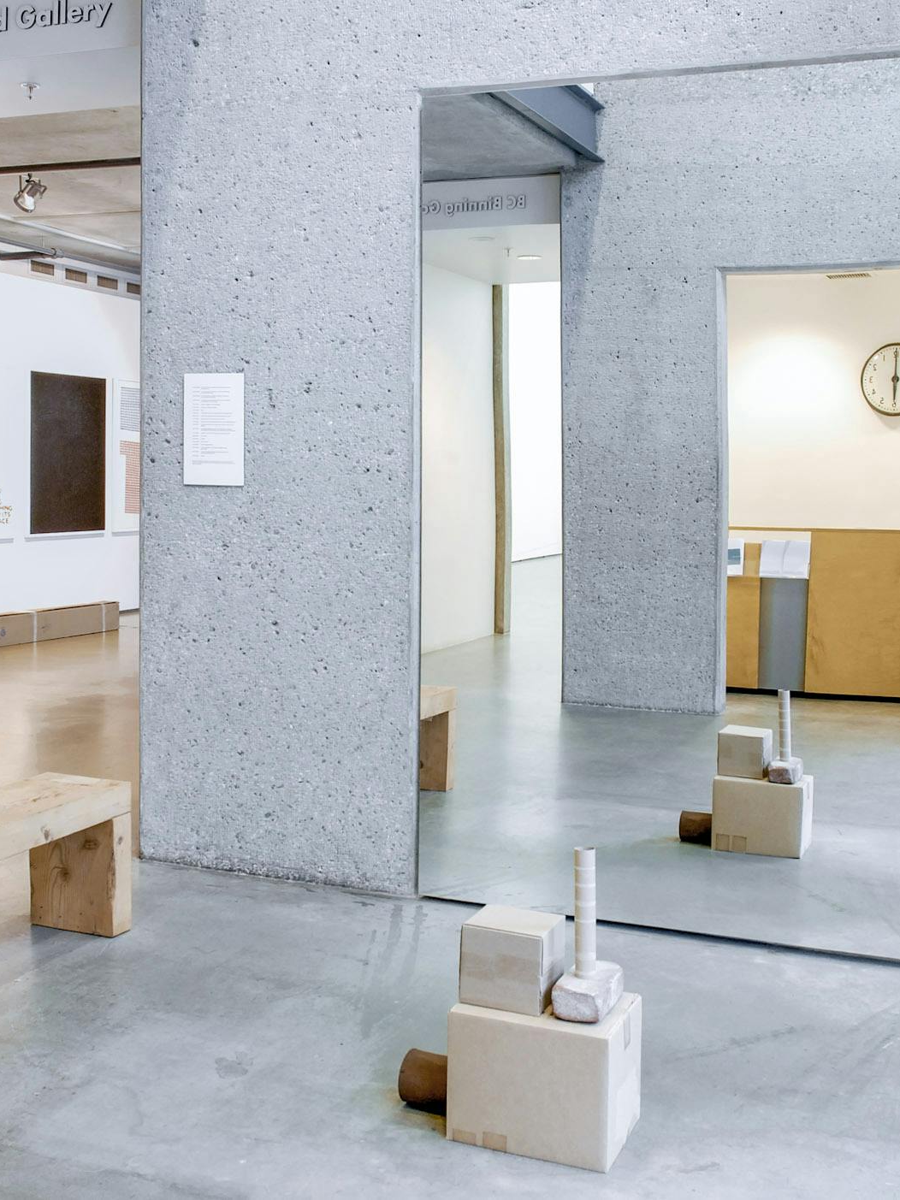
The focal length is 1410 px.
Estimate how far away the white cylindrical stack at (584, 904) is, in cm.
278.5
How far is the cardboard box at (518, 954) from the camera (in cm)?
282.6
